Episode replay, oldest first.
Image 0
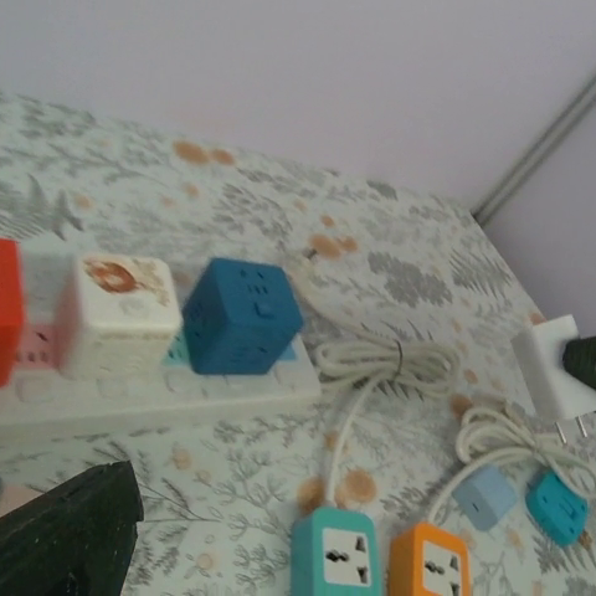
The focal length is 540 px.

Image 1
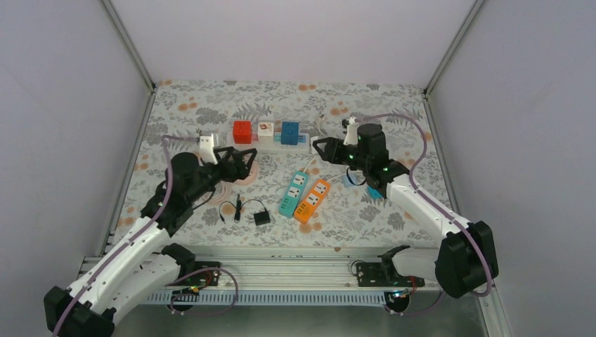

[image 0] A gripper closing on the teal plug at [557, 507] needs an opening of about 6.6 cm.
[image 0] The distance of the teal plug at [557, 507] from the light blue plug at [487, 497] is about 10.5 cm.
